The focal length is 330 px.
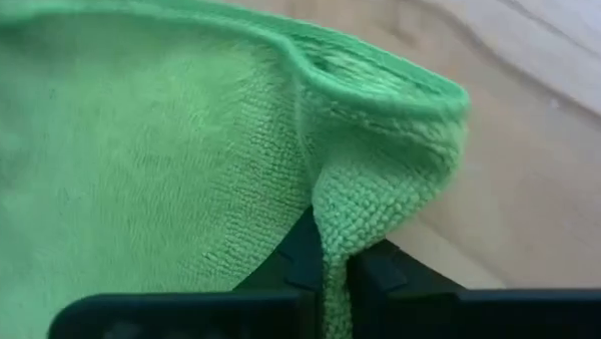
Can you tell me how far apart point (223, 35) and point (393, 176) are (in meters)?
0.074

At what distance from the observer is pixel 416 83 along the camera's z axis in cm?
9.2

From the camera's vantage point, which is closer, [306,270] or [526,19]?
[306,270]

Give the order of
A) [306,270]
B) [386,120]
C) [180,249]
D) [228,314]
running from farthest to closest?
[180,249] → [386,120] → [306,270] → [228,314]

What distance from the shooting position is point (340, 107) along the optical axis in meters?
0.092

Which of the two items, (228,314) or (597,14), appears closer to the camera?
(228,314)

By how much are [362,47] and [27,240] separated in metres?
0.144

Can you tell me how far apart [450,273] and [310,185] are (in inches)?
2.06

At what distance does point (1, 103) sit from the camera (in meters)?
0.128

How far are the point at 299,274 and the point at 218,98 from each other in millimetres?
73

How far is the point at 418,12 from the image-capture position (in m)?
0.102

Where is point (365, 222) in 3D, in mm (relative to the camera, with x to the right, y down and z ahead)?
(17, 14, 84)

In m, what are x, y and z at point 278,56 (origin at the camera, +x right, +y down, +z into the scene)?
(-0.007, -0.037, 0.106)

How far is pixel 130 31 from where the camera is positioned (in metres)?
0.120

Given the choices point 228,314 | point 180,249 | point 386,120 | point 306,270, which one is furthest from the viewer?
point 180,249

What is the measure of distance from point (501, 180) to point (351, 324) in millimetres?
62

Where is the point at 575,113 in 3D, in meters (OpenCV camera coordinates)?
(0.079, -0.016, 0.091)

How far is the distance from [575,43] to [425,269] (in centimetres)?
8.1

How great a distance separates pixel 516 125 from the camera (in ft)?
0.312

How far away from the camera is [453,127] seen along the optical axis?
0.087 metres

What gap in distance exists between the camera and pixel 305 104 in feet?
0.326

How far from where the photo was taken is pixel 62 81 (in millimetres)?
126

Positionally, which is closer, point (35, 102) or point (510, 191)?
point (510, 191)
